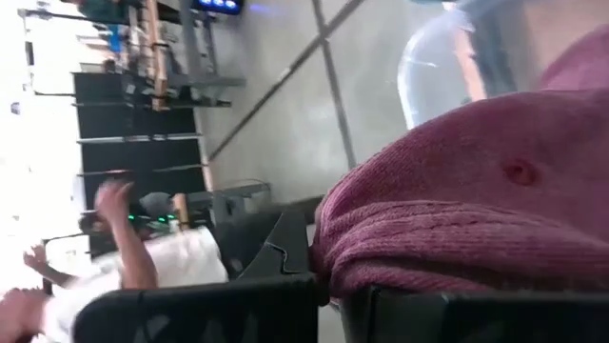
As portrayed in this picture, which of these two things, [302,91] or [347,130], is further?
[302,91]

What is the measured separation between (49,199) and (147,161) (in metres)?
1.166

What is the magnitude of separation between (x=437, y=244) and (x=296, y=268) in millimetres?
32

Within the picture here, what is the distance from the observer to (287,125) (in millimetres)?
2541

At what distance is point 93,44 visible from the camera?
11.795 feet

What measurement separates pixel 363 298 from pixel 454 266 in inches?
0.84

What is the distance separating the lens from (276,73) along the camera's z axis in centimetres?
264.8

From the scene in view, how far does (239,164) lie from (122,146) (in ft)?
5.820

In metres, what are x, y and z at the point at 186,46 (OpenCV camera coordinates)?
(-1.261, -1.332, 3.198)

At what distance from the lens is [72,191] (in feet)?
12.521

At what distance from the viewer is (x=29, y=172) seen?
143.88 inches

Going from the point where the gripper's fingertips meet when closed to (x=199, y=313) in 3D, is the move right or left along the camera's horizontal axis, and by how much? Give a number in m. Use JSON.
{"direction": "left", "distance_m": 0.023}

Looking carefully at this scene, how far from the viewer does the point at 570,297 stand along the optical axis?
0.122 ft

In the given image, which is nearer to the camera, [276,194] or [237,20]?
[276,194]

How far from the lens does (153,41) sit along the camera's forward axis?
9.769 feet

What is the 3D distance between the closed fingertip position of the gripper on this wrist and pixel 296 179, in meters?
2.348

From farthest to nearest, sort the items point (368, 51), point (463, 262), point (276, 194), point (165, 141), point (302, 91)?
point (165, 141) > point (276, 194) > point (302, 91) > point (368, 51) > point (463, 262)

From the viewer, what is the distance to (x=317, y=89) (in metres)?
2.144

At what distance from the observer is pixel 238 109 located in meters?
3.456

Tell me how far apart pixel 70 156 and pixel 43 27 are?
4.858 ft

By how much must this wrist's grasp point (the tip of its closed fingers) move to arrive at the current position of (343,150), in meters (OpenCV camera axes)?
(0.216, -0.169, 1.825)

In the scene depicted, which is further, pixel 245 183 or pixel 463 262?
pixel 245 183

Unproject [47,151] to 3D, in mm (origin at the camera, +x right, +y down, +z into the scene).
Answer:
(-3183, -269, 3735)

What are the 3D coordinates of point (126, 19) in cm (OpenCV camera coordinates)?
(-191.9, -163.7, 323.7)

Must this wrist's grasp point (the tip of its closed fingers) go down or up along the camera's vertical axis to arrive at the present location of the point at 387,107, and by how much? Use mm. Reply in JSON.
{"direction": "up", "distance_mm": 368}

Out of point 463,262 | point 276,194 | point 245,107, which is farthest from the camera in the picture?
point 245,107

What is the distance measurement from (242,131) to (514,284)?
3488 mm
